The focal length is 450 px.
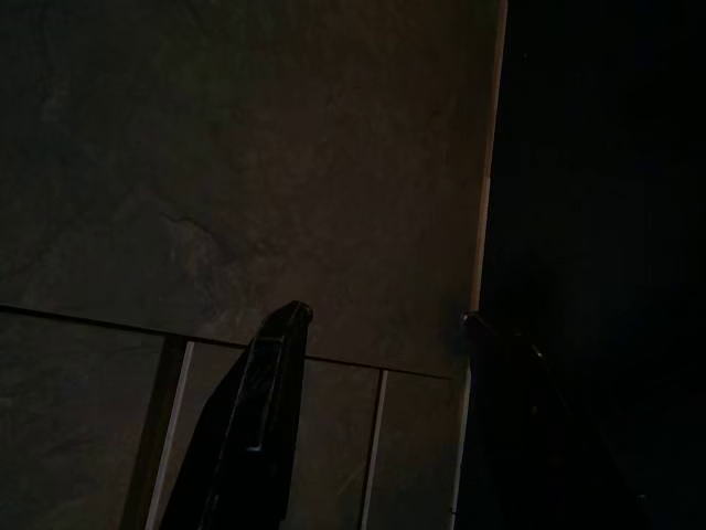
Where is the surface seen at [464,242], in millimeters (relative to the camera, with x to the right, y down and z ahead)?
(169, -33, 703)

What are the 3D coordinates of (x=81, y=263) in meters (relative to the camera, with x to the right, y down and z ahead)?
(-0.140, 0.000, 0.228)

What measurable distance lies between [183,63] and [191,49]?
12mm

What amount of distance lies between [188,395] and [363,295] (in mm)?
210

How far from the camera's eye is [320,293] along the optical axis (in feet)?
1.284

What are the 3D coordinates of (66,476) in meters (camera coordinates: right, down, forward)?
(-0.144, 0.106, 0.223)

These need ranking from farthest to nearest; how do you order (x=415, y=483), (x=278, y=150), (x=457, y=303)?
(x=457, y=303), (x=415, y=483), (x=278, y=150)

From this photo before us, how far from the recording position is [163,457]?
267mm

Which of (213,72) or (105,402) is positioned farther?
(213,72)

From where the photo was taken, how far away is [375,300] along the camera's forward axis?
1.538ft

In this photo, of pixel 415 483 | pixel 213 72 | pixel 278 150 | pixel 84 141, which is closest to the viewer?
pixel 84 141

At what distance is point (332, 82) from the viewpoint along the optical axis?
40.9cm

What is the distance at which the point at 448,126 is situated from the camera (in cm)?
64.5

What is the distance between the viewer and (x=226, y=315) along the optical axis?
1.000ft

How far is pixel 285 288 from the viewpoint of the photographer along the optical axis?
0.354 metres

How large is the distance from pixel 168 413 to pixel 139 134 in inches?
6.49

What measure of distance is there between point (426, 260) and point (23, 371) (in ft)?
1.460

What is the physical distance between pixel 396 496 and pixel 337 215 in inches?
12.97

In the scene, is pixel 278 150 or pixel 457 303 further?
pixel 457 303

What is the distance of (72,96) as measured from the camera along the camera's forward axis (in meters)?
0.225

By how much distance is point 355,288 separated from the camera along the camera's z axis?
0.439 metres

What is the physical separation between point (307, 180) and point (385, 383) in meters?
0.238

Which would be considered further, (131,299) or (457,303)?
(457,303)
